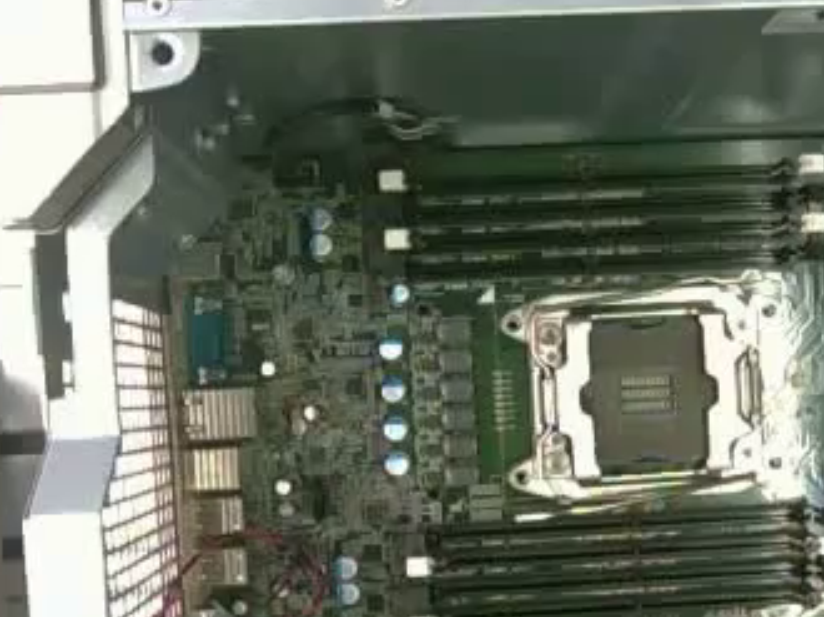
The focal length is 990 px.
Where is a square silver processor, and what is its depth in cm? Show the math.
Position in the image: (650, 378)
Edges: (533, 400), (789, 377)
Apparent span = sqrt((789 - 533)^2 + (400 - 377)^2) = 257 px
Physical span: about 9.6 cm
Distance = focal length * physical span / apparent span = 990 * 9.6 / 257 = 37.0 cm
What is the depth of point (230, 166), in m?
0.301
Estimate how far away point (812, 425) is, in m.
0.365
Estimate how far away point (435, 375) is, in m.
0.358
